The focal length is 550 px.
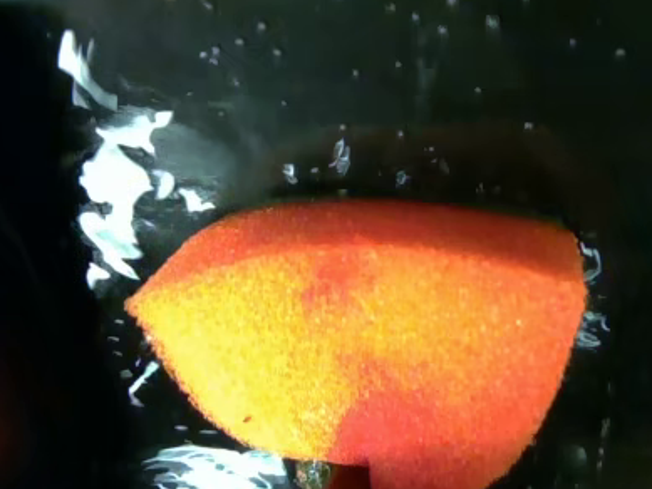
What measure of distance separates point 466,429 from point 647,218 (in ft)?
0.129

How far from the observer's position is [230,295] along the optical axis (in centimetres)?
7.8

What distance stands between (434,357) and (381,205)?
23 mm

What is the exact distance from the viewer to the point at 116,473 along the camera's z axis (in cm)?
11.4

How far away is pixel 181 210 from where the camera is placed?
0.328 feet

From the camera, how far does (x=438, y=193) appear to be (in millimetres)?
82

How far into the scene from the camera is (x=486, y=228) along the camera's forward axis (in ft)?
0.234

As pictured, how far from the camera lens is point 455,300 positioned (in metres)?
0.068

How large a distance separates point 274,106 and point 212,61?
0.012 meters

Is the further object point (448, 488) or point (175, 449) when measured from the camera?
point (175, 449)

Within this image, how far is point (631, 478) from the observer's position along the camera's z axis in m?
0.084

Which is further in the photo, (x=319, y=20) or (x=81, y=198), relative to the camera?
(x=81, y=198)

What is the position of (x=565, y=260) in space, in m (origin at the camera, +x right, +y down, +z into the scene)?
(0.032, 0.002, 0.068)

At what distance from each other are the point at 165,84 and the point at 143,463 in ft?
0.245

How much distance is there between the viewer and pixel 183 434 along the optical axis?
111 mm

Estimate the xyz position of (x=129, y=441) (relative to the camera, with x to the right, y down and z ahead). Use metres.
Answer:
(-0.040, 0.040, 0.115)

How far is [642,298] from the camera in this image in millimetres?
75

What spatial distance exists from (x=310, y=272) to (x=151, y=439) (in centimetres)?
6.4

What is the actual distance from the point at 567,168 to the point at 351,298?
0.118 ft

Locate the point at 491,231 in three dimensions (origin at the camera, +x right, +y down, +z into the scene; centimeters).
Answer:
(2.2, -0.2, 7.1)

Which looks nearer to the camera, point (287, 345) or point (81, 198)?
point (287, 345)
